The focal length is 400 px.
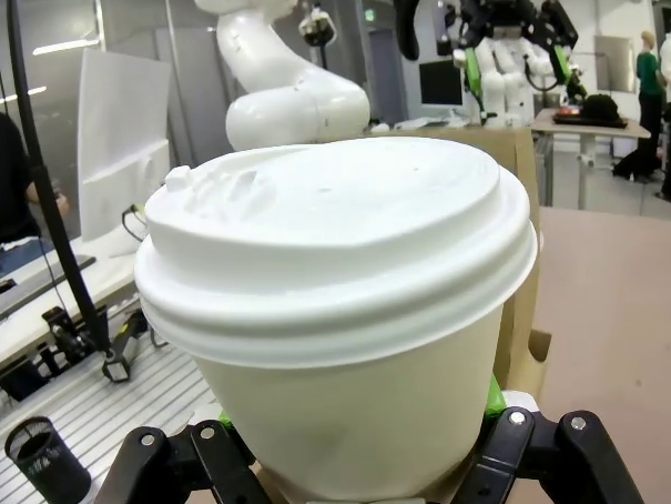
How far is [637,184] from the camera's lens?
3386 millimetres

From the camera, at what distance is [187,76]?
11.772 feet

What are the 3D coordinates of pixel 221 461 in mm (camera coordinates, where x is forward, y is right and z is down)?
(90, -29, 52)

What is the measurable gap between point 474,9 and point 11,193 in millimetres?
1676

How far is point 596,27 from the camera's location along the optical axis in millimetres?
4163

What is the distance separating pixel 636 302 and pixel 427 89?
2861 millimetres

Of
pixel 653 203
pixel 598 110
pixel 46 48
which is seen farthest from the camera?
pixel 653 203

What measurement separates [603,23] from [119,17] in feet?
19.432

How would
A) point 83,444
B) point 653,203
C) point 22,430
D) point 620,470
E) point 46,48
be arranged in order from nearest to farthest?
point 620,470, point 22,430, point 83,444, point 46,48, point 653,203

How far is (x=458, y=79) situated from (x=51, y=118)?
324.3 centimetres

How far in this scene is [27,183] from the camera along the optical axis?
130.3cm

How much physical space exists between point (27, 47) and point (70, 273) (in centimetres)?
338.2

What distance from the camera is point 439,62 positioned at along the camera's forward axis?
266.5cm

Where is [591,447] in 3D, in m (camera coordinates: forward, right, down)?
(0.078, 0.064, 0.049)

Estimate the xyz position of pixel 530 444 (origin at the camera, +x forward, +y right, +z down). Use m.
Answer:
(0.090, 0.052, 0.051)

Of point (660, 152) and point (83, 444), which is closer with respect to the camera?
point (83, 444)

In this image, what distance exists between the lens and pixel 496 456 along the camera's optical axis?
0.085 m

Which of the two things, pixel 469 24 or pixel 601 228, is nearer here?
pixel 469 24

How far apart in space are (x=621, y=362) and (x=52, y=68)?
3877mm

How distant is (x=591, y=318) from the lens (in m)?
0.361

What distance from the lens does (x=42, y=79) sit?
2518mm

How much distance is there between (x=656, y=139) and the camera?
321.6cm

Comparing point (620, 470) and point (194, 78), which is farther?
point (194, 78)
